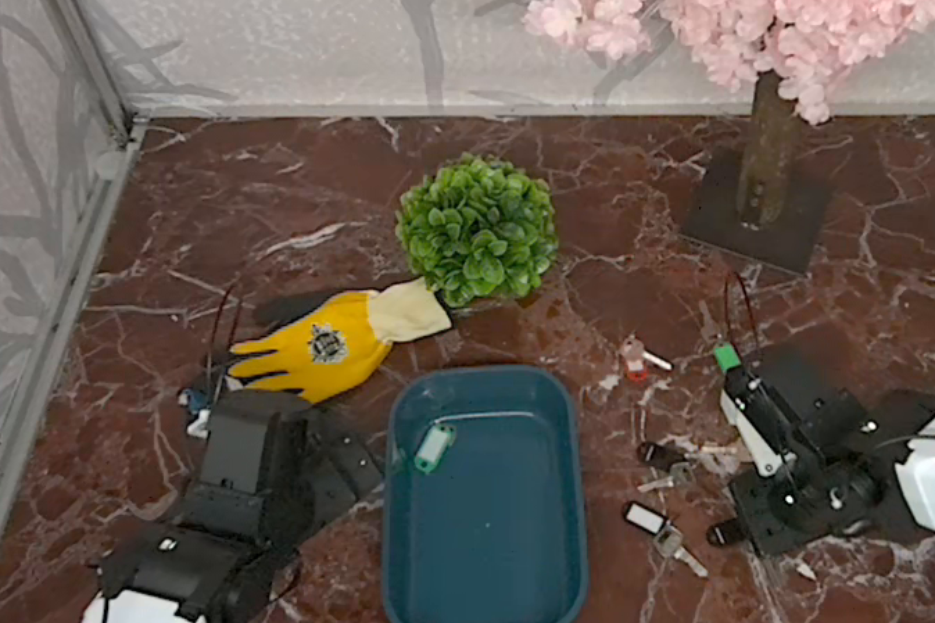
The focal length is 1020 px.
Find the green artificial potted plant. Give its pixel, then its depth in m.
(479, 228), 0.953 m
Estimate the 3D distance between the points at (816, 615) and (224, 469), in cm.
51.3
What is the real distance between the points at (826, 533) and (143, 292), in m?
0.720
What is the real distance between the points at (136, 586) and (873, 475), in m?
0.439
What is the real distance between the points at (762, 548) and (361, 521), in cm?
35.9
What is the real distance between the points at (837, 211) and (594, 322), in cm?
31.7
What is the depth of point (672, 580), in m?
0.876
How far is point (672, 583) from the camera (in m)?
0.876
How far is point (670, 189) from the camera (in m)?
1.169
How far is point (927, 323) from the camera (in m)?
1.057
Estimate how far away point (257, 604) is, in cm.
61.8
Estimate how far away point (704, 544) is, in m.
0.897
